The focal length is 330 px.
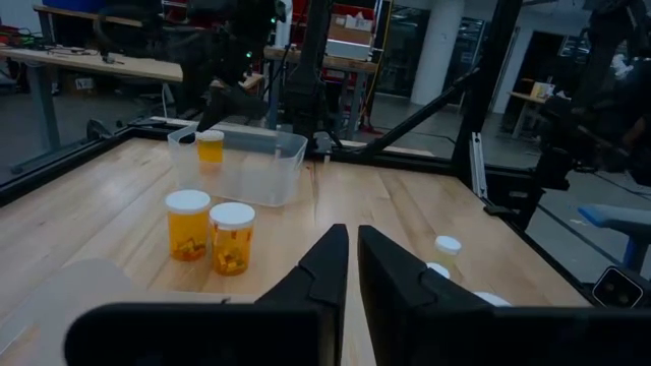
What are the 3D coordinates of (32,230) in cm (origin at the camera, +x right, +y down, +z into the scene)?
(-34.1, 5.0, 37.5)

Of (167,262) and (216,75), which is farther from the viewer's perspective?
(216,75)

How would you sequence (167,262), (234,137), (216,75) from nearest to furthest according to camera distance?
(167,262) < (216,75) < (234,137)

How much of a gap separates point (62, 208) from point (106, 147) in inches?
9.39

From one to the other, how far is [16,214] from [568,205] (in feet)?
12.680

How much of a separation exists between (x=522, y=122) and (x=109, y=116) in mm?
5117

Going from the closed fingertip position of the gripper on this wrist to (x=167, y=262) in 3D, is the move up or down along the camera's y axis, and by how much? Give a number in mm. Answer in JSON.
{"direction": "down", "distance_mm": 65}

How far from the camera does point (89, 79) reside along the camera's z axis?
4087 millimetres

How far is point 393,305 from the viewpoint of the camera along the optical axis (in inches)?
2.75

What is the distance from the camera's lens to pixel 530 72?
4576mm

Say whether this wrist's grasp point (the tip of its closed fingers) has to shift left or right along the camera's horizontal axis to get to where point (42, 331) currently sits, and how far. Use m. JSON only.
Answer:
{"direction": "left", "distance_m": 0.238}

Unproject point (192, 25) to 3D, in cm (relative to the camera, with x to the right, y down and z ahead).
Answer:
(-17.2, -20.5, 41.6)

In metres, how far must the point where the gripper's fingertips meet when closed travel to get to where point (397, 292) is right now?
0.043

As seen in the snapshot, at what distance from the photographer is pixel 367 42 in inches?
97.34

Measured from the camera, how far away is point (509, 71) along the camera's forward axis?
4614mm

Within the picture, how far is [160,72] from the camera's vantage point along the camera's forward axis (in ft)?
7.035

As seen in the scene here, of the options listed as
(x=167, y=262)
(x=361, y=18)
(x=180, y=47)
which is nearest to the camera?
(x=167, y=262)

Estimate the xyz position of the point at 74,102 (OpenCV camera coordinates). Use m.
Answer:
(-2.958, -0.987, 3.802)

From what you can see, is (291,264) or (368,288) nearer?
(368,288)

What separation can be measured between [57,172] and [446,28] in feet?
16.331

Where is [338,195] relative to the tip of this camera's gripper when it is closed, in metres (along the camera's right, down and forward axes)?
(0.008, -0.003, 0.482)

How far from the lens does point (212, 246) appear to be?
13.96 inches

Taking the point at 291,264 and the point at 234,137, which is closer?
the point at 291,264

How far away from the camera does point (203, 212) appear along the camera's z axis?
0.357 m

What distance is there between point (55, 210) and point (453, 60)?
512.2cm

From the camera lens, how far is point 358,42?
2.465 m

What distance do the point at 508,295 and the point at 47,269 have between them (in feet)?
1.655
